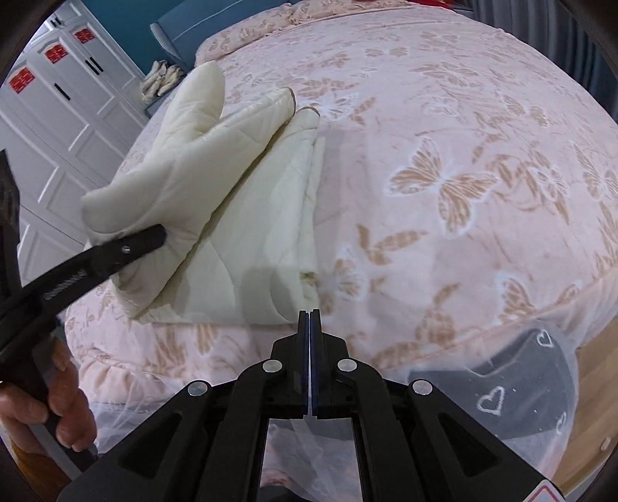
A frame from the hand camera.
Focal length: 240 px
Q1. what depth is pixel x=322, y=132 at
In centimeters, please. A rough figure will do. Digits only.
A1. 32

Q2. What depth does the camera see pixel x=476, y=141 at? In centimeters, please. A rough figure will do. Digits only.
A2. 22

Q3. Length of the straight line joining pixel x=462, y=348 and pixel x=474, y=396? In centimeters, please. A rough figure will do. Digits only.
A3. 4

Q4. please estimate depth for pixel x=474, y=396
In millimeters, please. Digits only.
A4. 138

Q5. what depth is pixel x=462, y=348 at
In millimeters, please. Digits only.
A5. 160

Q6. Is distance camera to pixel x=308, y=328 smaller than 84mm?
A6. No

